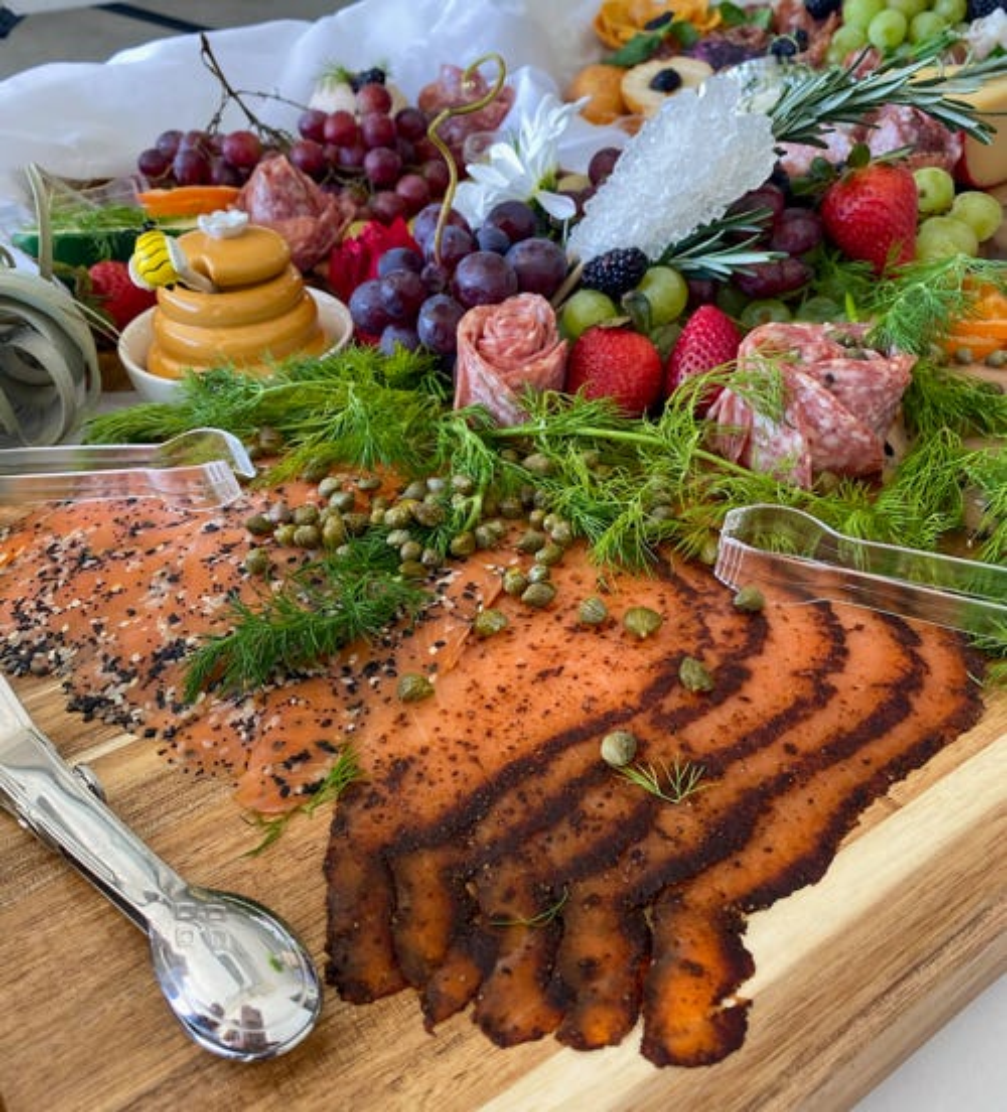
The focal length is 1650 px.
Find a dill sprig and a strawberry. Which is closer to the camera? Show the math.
Dill sprig: pixel (307, 619), depth: about 53.5 cm
Strawberry: pixel (873, 214), depth: about 67.0 cm
Compare the depths: 53.5 < 67.0
Closer to the camera: dill sprig
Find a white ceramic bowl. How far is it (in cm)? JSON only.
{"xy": [172, 385], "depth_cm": 67.7}
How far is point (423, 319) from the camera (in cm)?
63.9
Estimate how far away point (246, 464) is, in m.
0.62
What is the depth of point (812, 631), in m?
0.54
